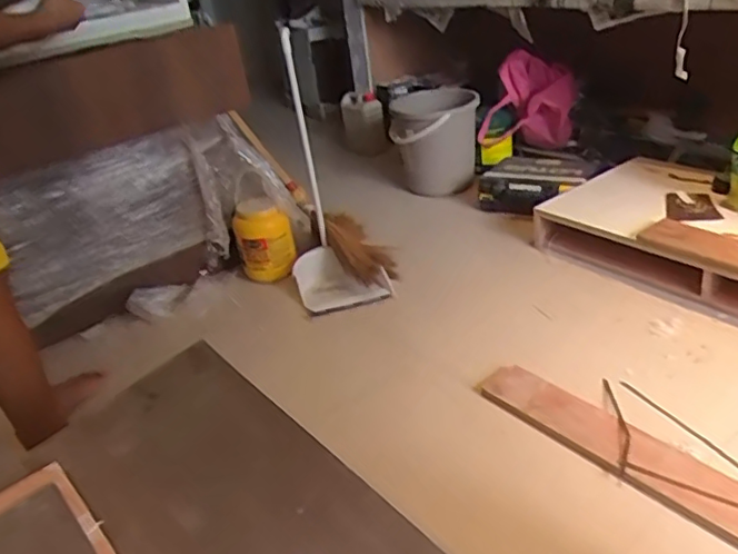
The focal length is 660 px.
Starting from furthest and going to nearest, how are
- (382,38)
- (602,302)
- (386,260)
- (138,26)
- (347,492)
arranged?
(382,38)
(386,260)
(602,302)
(138,26)
(347,492)

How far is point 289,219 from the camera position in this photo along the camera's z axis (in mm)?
1869

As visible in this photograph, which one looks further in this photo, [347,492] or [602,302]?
[602,302]

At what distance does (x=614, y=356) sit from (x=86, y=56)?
118.4 cm

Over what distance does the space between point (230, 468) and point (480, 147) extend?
1661 millimetres

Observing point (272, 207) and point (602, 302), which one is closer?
point (602, 302)

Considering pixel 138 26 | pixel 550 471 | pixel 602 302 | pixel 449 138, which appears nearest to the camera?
pixel 550 471

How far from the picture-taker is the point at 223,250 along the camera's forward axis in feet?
6.12

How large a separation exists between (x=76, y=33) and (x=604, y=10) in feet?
4.31

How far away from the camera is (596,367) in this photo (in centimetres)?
136.9

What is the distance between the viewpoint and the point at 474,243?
7.477 feet

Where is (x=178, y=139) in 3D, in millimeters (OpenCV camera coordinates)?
(-481, -346, 1659)

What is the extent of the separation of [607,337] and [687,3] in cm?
83.1

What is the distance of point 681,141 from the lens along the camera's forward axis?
206.5cm

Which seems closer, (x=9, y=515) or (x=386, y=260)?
(x=9, y=515)

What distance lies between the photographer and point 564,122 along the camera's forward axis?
2.14 metres

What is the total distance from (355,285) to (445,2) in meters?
1.05

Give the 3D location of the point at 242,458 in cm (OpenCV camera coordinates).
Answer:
(-15.1, 21.7, 78.7)

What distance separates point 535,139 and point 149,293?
4.425 feet

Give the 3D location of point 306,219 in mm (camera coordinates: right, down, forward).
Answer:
(-181, -165, 1899)

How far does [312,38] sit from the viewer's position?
2.66 metres

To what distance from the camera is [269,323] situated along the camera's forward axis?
183.1cm

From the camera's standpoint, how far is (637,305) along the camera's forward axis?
4.966 ft
